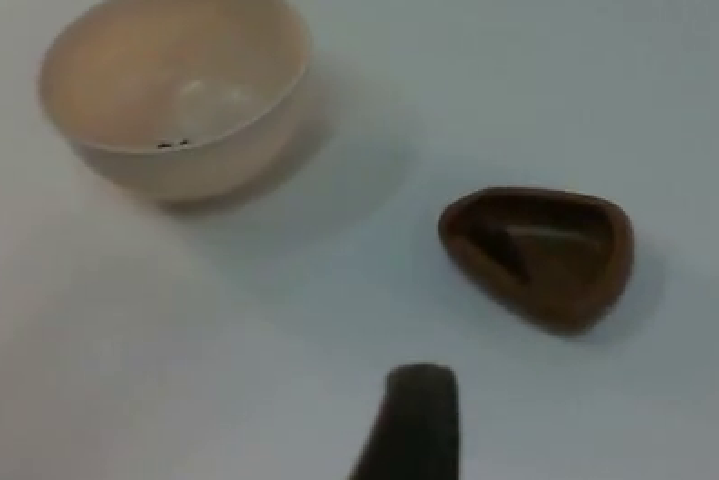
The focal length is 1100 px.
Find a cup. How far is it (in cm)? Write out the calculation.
Pixel: (536, 255)
Endpoints: (454, 204), (623, 288)
Size in pixels = √((623 - 454)² + (288 - 204)²) = 189 px
True size ≈ 9.4 cm
Distance from the camera = focal length × true size / size in pixels = 1100 × 9.4 / 189 = 54.7 cm
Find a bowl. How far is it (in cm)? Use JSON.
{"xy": [173, 82], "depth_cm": 65.0}
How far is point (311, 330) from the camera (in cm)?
53.0
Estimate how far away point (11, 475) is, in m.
0.486
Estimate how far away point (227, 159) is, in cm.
54.3
